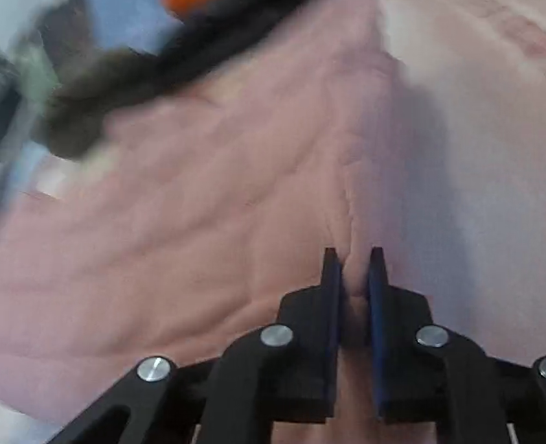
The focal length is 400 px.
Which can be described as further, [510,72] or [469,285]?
[510,72]

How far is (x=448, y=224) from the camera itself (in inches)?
7.23

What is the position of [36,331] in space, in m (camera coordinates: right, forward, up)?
(-0.192, 0.272, -0.094)

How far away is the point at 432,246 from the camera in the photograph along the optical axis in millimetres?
184

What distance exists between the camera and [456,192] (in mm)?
189

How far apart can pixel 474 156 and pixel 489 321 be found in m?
0.092

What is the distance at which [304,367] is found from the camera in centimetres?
8.2

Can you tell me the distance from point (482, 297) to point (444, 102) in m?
0.132

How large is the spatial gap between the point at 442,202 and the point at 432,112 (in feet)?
0.232

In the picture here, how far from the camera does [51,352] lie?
0.802ft

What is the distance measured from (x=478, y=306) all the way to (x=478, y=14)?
23.8cm

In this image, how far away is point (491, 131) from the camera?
192mm

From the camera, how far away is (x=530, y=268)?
0.147 m

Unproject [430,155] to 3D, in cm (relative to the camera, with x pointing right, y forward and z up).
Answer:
(8.9, 21.2, 3.7)

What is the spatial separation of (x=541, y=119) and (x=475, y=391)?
0.172m

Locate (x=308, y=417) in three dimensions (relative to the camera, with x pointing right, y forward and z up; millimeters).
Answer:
(6, 76, -41)

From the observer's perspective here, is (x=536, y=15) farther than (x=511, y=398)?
Yes

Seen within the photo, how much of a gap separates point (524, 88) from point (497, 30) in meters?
0.074

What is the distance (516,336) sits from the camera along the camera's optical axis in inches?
5.46

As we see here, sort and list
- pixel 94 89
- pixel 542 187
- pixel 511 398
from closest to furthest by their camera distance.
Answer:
pixel 511 398, pixel 542 187, pixel 94 89

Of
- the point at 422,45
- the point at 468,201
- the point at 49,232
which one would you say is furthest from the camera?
the point at 49,232

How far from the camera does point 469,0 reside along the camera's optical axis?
0.283 meters

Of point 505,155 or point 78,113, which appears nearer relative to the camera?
point 505,155
